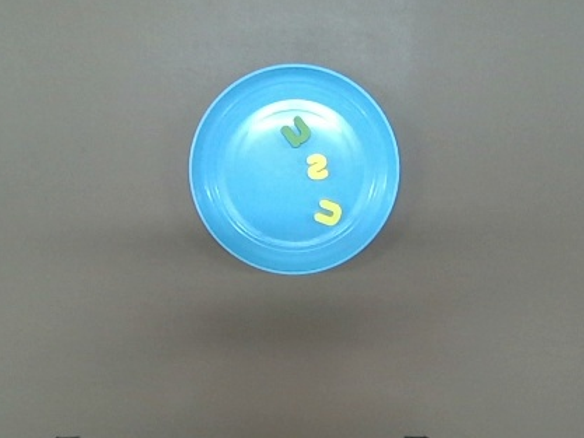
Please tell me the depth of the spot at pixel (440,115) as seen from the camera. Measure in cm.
Somewhere near 52.6 centimetres.
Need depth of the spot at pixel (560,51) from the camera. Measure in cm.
The spot at pixel (560,51) sits about 51.7 centimetres away.
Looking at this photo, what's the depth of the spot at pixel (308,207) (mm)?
534 millimetres or so.
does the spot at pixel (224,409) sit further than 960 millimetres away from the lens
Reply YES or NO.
NO
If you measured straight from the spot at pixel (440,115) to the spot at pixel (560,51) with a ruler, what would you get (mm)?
My estimate is 124 millimetres.
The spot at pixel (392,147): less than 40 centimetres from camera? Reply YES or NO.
NO
